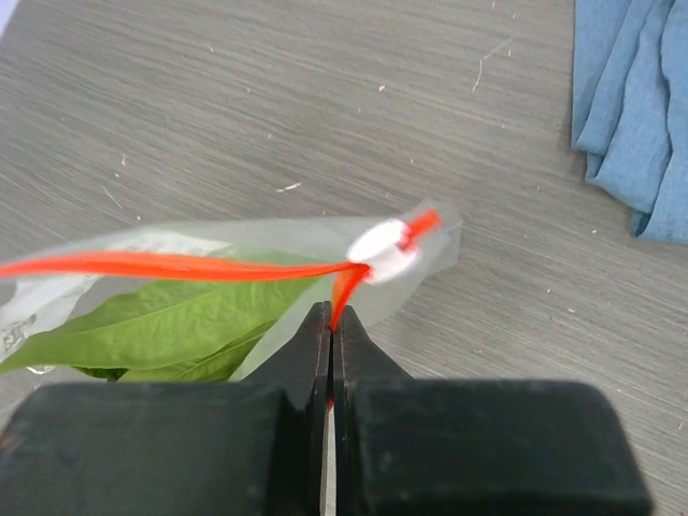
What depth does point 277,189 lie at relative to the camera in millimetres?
390

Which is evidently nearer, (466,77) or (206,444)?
(206,444)

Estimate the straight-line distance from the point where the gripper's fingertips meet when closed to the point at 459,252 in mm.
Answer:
222

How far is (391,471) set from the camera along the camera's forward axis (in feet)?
0.101

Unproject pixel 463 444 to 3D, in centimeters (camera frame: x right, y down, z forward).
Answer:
(1.0, 1.4, 3.2)

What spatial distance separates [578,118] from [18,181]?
21.97 inches

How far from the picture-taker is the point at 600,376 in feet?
1.016

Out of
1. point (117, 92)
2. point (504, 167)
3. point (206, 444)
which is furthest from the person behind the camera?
point (117, 92)

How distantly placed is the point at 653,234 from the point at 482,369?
15.5 centimetres

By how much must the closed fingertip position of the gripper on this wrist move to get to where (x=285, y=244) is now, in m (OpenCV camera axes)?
(-0.045, -0.034, 0.226)

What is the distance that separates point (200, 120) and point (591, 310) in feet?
1.273

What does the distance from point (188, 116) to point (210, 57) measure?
0.066m

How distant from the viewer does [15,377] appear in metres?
0.422

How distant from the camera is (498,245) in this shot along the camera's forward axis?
33.9 cm

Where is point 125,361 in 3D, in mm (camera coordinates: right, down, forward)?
(-104, 48, 205)

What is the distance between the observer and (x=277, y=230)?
1.248 feet

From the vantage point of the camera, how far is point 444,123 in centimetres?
36.3

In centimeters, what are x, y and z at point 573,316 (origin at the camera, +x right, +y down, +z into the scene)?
(17.9, 4.1, 32.0)

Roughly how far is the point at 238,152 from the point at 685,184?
358 millimetres

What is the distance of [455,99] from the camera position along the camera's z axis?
36.4 centimetres

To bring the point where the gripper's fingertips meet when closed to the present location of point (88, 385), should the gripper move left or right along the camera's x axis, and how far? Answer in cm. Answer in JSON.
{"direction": "left", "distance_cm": 1.9}

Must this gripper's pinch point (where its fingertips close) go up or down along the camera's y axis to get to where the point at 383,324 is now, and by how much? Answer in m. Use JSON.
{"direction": "down", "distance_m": 0.033}

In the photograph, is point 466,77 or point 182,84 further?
point 182,84

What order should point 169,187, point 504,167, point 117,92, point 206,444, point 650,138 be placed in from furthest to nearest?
point 117,92
point 169,187
point 504,167
point 650,138
point 206,444

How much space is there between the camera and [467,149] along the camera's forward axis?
0.356 m

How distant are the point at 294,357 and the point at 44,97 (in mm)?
534

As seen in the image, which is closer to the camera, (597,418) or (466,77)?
(597,418)
